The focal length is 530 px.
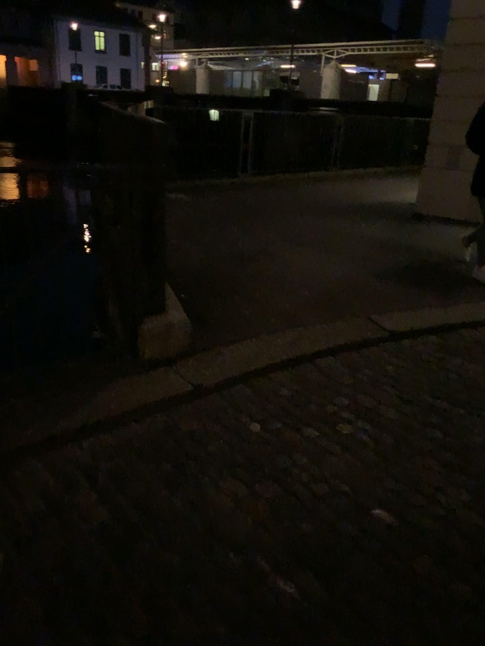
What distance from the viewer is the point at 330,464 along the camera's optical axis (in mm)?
2158

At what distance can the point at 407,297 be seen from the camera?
3.96 metres

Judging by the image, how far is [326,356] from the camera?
122 inches

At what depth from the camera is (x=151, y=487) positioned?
2.00 meters

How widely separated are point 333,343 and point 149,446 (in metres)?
1.42

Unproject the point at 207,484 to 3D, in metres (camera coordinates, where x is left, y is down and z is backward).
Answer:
(0.13, 0.64, -2.03)

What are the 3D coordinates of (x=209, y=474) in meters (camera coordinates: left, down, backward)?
(0.12, 0.62, -2.09)

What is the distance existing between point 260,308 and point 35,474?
1945 mm

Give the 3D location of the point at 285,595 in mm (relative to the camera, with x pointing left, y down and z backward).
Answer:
(-127, 809, -1539)

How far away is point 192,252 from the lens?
4684mm

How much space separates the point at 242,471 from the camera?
2.11 m

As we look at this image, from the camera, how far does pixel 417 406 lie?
8.48ft

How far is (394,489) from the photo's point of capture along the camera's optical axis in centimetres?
200

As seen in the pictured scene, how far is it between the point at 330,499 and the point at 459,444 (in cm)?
70

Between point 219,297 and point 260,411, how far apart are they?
135 cm

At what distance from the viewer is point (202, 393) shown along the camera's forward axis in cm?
267

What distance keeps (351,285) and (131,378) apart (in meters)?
2.11
